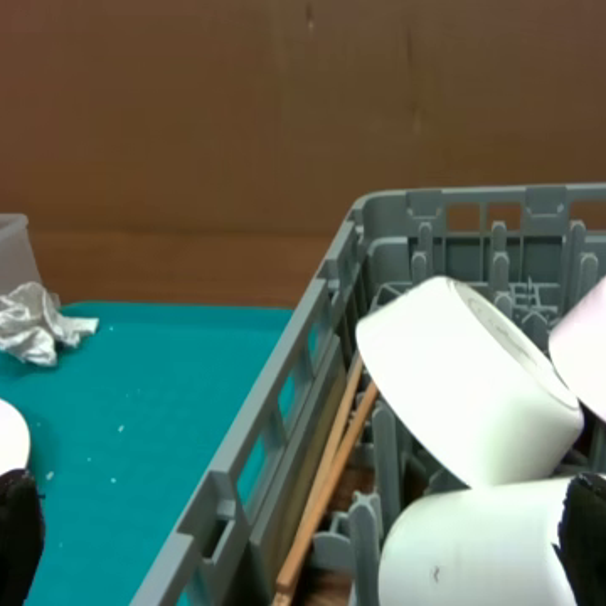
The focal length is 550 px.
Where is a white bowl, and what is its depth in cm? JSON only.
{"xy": [478, 396], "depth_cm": 22.3}
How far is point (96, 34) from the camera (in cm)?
66.5
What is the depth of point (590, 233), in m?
0.443
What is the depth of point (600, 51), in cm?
50.2
